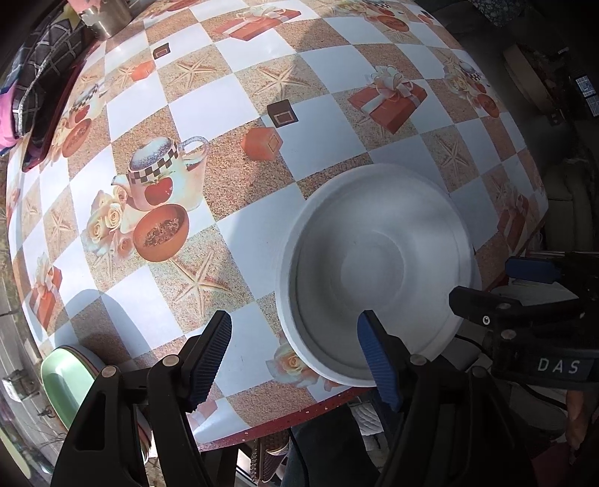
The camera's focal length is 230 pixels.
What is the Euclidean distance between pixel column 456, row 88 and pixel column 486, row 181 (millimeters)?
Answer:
About 124 mm.
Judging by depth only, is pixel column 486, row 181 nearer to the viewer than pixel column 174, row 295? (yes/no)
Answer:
No.
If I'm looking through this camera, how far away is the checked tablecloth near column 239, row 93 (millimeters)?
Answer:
About 153 mm.
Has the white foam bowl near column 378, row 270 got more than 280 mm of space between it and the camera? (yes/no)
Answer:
No.
